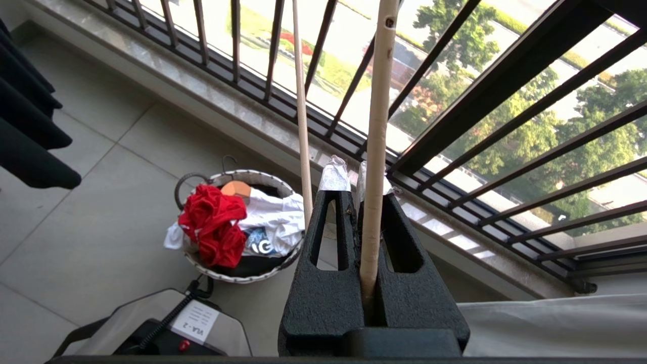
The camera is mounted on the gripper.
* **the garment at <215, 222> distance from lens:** 865mm
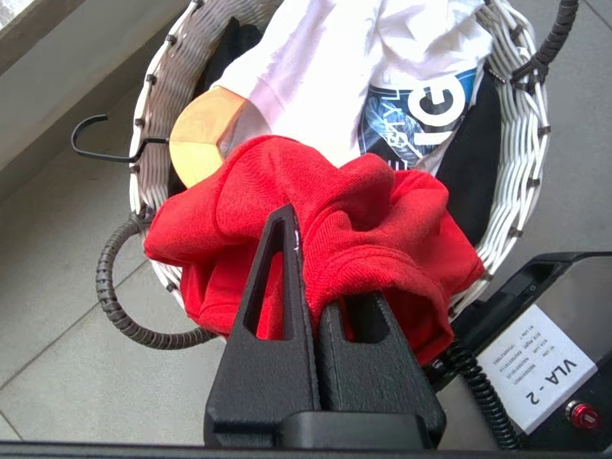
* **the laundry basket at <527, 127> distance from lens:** 364mm
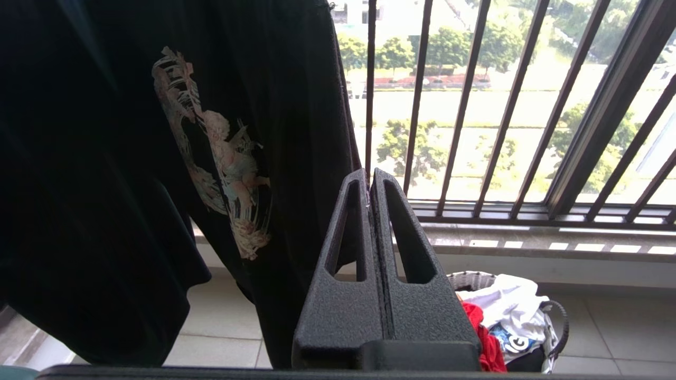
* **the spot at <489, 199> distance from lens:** 1184mm
